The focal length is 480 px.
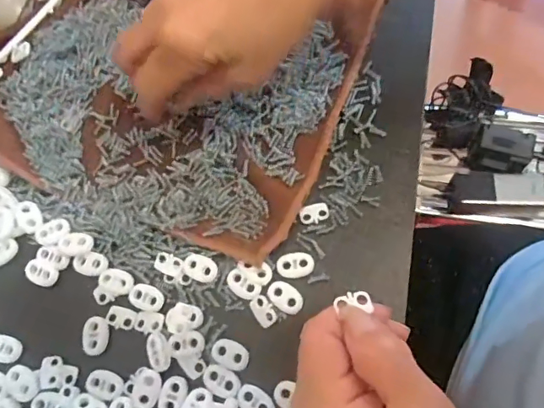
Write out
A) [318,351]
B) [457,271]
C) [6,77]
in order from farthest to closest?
[457,271]
[6,77]
[318,351]

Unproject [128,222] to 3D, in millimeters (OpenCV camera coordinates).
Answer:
(-92, 12, 305)

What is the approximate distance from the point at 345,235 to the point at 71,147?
198 mm

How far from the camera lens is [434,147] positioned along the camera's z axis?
786 millimetres

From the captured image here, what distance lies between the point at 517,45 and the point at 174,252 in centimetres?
121.2

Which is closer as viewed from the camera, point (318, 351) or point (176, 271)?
point (318, 351)

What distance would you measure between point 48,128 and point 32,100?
2.8 centimetres

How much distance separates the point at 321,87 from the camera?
0.332 meters

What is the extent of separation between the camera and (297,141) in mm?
322

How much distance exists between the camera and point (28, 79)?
353 mm

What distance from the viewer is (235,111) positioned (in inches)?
12.98

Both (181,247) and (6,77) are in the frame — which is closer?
(181,247)

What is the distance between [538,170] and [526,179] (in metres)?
0.044

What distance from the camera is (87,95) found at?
35.1 cm

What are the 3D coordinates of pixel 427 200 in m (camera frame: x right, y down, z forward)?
(0.245, -0.006, 0.761)

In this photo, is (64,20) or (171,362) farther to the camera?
(64,20)

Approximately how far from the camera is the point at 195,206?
0.309 metres

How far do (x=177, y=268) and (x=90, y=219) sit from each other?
0.067 m

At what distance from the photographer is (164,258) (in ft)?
0.986

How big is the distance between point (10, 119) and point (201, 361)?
8.75 inches

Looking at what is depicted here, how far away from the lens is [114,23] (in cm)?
36.2

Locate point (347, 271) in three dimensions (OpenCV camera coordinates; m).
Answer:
(0.046, 0.041, 0.292)

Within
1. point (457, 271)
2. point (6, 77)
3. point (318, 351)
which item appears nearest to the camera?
point (318, 351)
